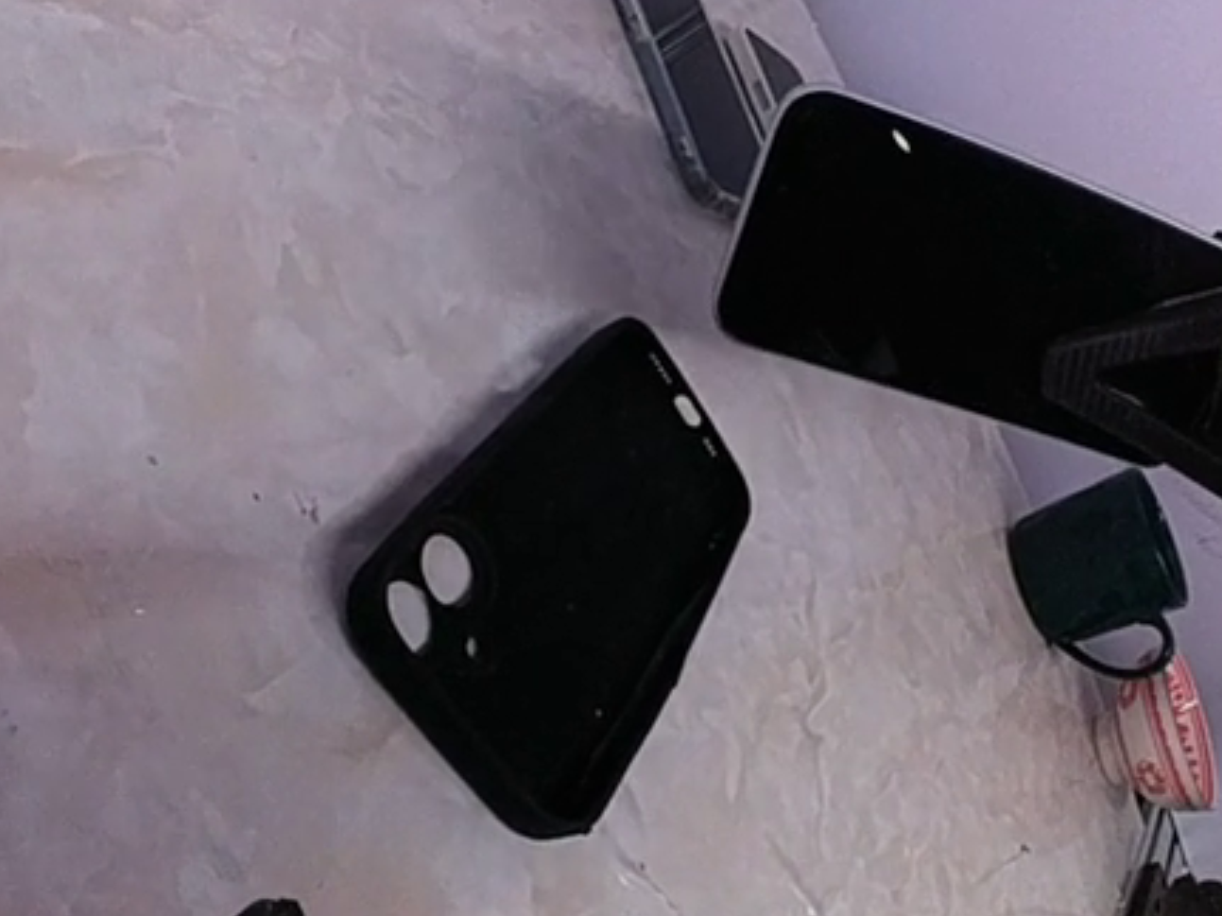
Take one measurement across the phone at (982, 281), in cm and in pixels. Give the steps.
Actual size ≈ 6.5 cm
Edges: (943, 400), (1022, 163)
Size in the image = √((1022 - 943)² + (400 - 163)²) = 250 px
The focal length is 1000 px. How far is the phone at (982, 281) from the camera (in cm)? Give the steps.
Depth = focal length × actual size / size in the image = 1000 × 6.5 / 250 = 26.0 cm
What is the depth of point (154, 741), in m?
0.145
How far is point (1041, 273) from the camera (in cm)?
24.7
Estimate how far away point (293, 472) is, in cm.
19.1
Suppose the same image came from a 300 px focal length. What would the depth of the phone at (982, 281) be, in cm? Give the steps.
Depth = focal length × actual size / size in the image = 300 × 6.5 / 250 = 7.8 cm
